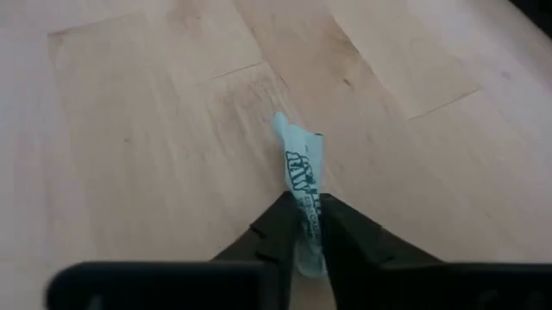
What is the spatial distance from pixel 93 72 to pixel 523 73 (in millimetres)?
187

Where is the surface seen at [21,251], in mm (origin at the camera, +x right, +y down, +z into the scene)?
(-80, 30, 86)

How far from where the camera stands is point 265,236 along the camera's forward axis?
7.0 centimetres

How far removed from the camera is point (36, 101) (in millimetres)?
103

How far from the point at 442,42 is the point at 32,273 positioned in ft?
0.60

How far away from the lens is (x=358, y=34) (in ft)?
0.42

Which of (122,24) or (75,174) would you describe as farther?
(122,24)

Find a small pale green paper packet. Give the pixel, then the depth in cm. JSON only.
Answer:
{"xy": [304, 186], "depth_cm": 9.2}

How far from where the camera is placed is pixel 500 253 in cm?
9.9

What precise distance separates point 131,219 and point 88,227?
0.044ft

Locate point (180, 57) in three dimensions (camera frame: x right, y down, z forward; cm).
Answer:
(-4.0, -4.1, 11.5)

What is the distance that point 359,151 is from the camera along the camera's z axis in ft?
0.35

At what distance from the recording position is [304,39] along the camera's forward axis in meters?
0.12

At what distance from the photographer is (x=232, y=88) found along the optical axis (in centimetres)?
11.2

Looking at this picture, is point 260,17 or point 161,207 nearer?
point 161,207

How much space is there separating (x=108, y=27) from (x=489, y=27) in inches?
6.95

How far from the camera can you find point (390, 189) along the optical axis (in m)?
0.10
